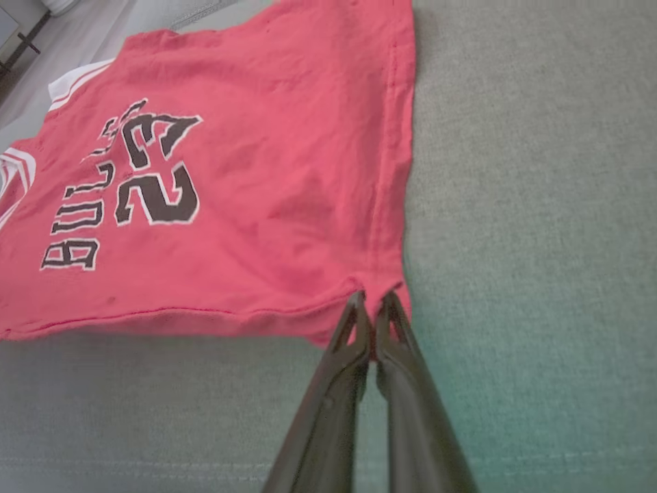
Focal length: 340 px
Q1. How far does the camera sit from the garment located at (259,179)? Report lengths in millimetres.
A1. 205 mm

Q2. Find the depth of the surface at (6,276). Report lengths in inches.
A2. 10.9 in

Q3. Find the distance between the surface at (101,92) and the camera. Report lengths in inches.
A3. 13.7 in

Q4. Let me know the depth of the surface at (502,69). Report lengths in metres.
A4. 0.185 m

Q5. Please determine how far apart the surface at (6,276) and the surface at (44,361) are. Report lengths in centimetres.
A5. 8.6 cm

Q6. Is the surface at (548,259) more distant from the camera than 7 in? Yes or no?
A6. no

